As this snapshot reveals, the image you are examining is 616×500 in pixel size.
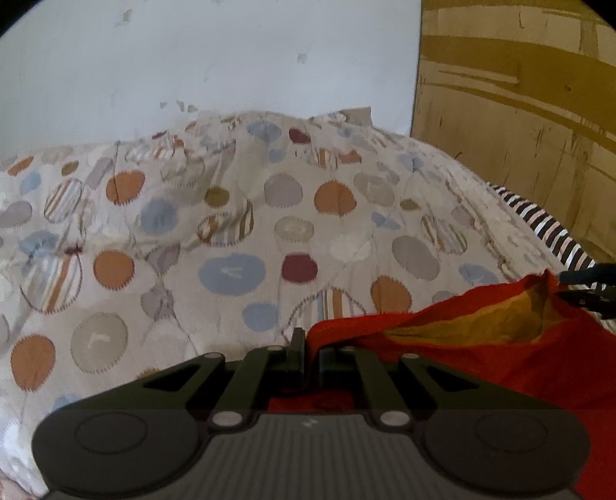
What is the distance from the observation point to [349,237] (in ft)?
1.131

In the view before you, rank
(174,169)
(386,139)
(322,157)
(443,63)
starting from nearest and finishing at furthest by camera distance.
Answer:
(174,169), (322,157), (386,139), (443,63)

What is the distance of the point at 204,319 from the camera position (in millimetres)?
251

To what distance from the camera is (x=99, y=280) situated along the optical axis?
24.9cm

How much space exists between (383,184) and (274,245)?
0.222 metres

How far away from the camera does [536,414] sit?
0.157ft

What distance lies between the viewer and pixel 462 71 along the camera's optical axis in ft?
2.878

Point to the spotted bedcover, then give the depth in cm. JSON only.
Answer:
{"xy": [230, 239], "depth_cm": 33.8}

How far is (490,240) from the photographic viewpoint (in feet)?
1.320

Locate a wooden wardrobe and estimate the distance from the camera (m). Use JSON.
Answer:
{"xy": [519, 115], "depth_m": 0.704}

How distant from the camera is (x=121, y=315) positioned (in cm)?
23.6

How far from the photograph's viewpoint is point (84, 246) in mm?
268

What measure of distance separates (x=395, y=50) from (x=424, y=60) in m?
0.155

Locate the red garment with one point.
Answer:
(481, 357)

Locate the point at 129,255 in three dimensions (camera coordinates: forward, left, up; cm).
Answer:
(28.1, 21.0, 1.3)

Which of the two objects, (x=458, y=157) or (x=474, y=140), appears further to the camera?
(x=458, y=157)

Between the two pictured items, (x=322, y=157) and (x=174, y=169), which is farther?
(x=322, y=157)

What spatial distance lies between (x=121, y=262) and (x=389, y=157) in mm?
491

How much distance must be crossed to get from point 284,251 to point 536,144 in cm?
96.2

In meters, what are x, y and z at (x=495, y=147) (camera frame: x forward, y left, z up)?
(0.863, -0.708, 0.464)
